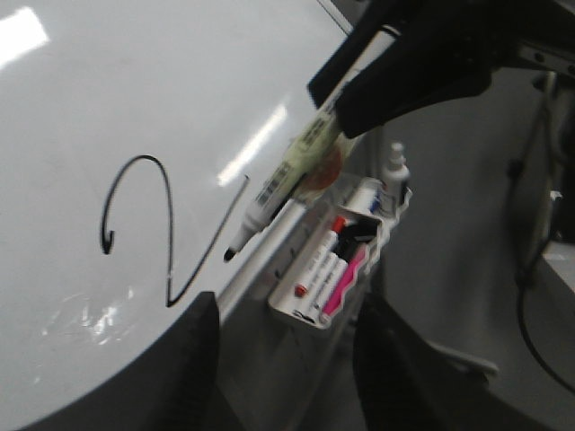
Q: If I flick the whiteboard at pixel (135,90) sideways toward whichever left-or-right border of the image is closest, does it go right or left?
A: Left.
Q: If the whiteboard at pixel (135,90) were pushed a little toward the left edge of the frame, would it get farther from the centre?
A: Yes.
